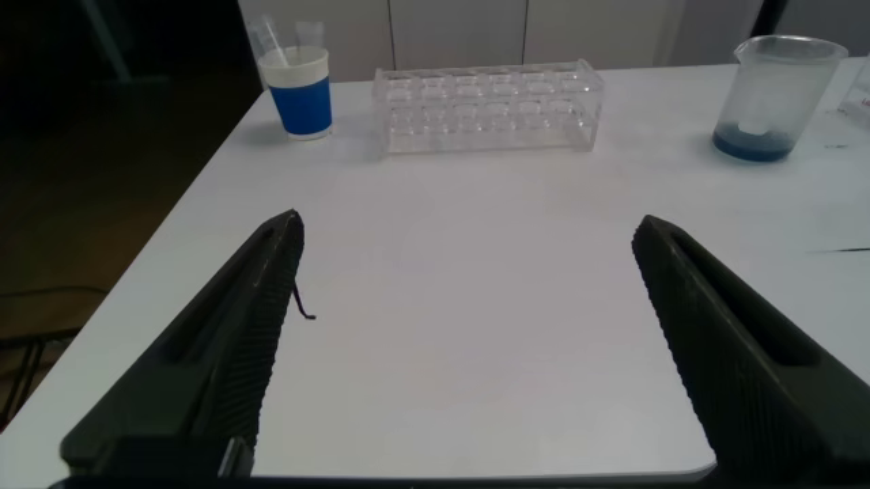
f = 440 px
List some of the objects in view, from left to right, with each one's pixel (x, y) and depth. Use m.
blue and white cup: [298, 80], 0.483 m
clear plastic beaker: [779, 82], 0.401 m

